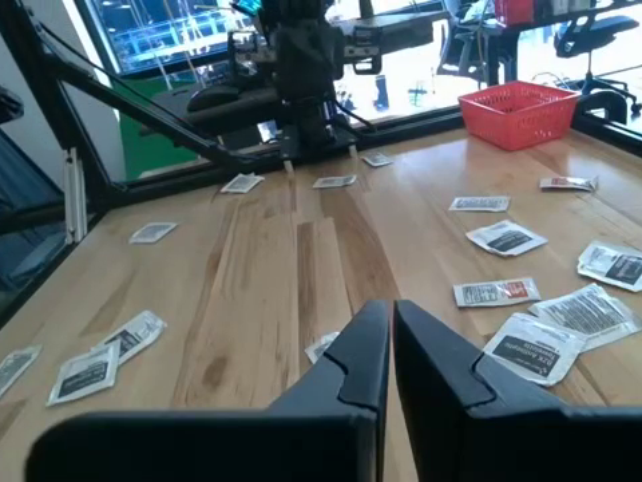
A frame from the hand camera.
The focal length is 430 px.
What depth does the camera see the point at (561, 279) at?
32.6 centimeters
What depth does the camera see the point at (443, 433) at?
6.5 centimeters
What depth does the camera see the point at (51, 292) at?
51.7 centimeters
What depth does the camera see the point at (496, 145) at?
59.6 centimeters
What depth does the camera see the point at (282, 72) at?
50.0 centimeters
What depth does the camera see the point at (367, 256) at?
42.5 centimeters
